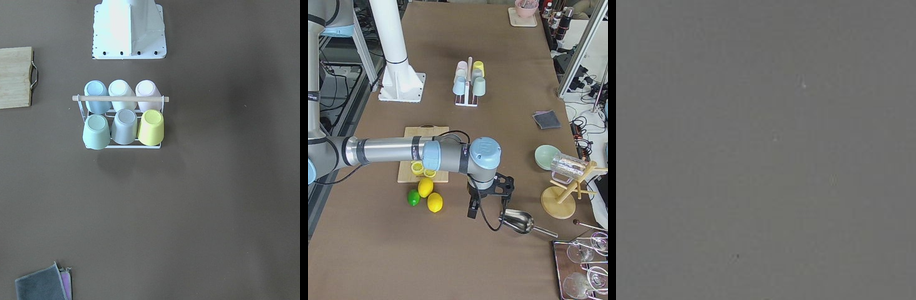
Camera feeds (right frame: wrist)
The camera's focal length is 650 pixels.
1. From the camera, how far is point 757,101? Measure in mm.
441 mm
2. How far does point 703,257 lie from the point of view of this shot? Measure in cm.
43.5 cm
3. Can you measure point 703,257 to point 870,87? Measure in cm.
15.8 cm
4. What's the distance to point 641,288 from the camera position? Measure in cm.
44.0 cm
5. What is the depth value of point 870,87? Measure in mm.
430 mm
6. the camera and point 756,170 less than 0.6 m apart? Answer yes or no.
yes
